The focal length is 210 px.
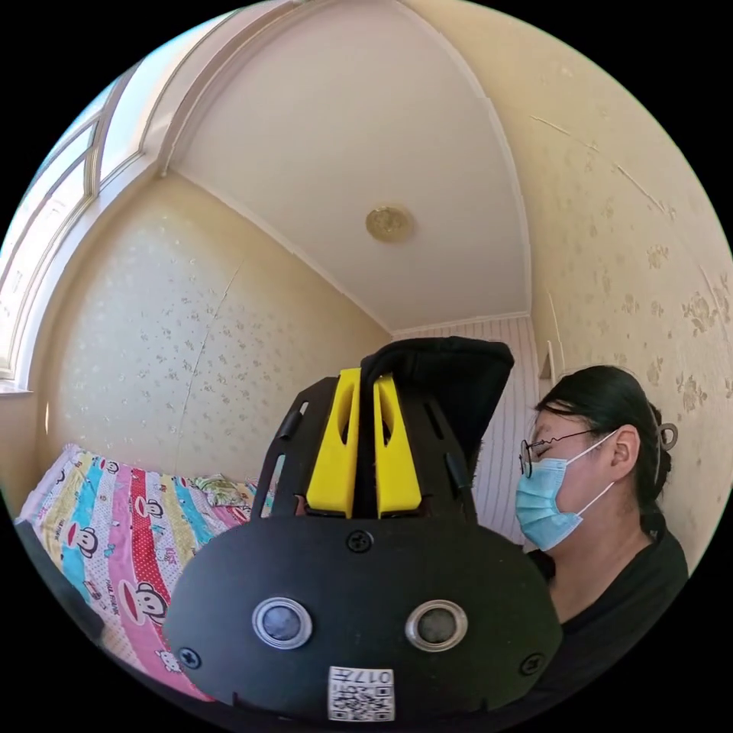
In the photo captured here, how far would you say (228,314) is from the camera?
5.447 ft

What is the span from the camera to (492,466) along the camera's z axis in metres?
2.151

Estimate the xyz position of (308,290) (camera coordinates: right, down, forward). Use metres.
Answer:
(-0.753, -1.013, 2.384)

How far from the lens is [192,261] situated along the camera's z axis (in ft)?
4.437

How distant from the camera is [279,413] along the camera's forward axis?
1996 mm

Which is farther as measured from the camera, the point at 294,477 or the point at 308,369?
the point at 308,369

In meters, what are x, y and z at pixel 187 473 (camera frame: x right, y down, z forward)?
(-1.464, 0.775, 1.237)

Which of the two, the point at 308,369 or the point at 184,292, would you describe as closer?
the point at 184,292

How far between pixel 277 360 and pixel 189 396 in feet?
2.986

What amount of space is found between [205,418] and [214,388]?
26.5 cm

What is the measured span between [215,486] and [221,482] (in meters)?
0.094

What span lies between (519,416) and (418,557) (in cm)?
275.2

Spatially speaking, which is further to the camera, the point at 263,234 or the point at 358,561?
the point at 263,234

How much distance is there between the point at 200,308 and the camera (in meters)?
1.446

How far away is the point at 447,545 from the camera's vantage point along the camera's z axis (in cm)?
4.5

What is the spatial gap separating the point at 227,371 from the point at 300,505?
1997mm

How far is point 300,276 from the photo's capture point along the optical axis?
2.308 metres

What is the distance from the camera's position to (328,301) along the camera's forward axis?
262.7 cm

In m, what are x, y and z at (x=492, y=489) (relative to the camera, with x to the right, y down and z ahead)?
(1.392, 1.301, 2.067)

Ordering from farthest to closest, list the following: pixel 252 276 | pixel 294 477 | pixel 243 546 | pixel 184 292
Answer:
pixel 252 276 → pixel 184 292 → pixel 294 477 → pixel 243 546

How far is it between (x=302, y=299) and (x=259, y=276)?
57.0cm

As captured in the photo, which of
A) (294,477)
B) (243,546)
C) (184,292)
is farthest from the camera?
(184,292)

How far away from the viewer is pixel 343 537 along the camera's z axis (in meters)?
0.047
